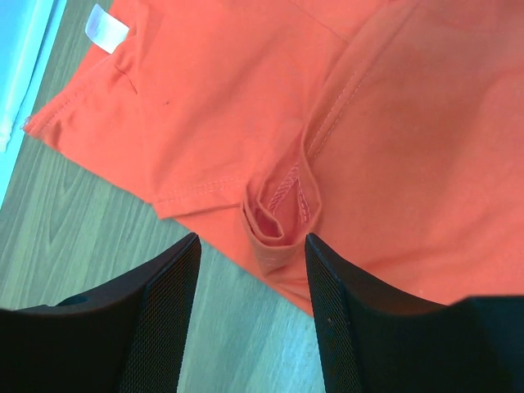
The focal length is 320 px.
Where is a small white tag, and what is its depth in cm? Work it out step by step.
Position in the image: (106, 30)
Edges: (89, 18), (120, 42)
Apparent size = sqrt((120 - 89)**2 + (42 - 18)**2) = 39 px
True size ~ 2.9 cm
Distance = focal length * true size / apparent size = 320 * 2.9 / 39 = 23.8 cm
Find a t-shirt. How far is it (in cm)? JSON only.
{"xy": [359, 123], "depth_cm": 18.9}
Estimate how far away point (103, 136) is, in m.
0.244
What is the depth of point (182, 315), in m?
0.115
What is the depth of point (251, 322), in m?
0.220
